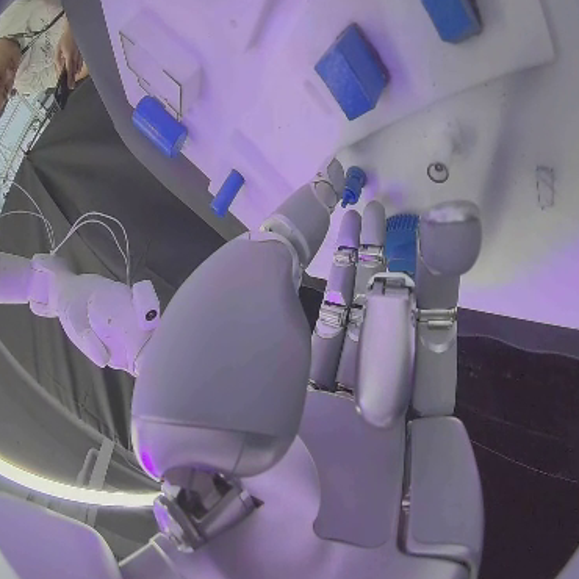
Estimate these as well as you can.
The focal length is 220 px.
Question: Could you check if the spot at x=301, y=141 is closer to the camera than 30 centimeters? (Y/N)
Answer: Y

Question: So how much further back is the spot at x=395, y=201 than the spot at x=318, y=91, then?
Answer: Something like 3.8 centimeters.

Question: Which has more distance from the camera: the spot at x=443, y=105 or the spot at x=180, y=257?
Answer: The spot at x=180, y=257 is the farther one.

